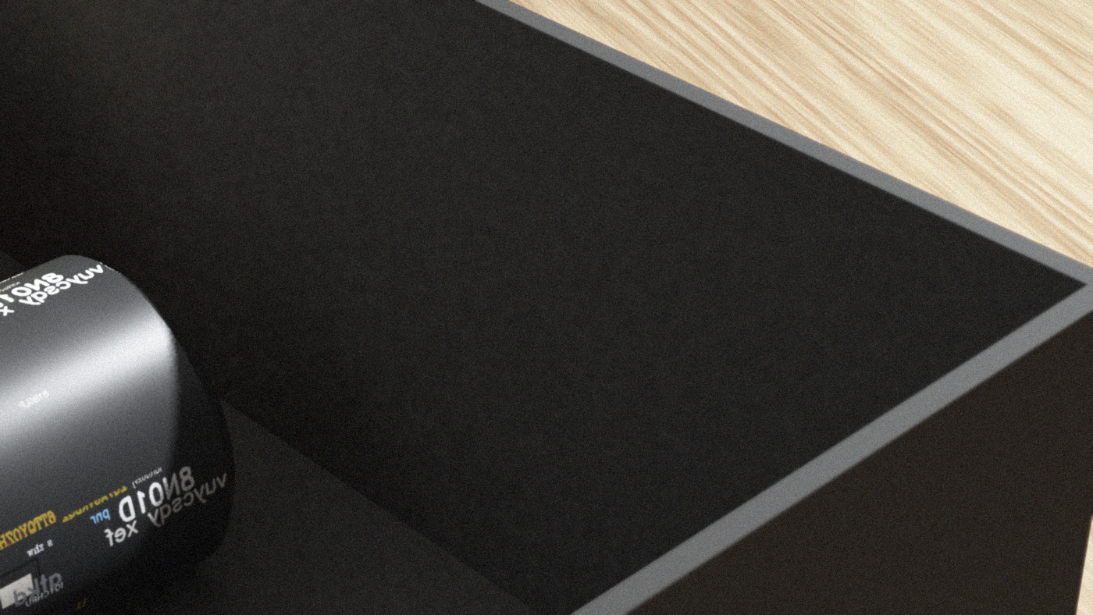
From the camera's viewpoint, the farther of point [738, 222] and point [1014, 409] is point [738, 222].
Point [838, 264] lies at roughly forty-eight centimetres from the camera.
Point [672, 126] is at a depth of fifty centimetres.
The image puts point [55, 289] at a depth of fifty-eight centimetres.
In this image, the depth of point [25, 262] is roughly seventy-five centimetres.
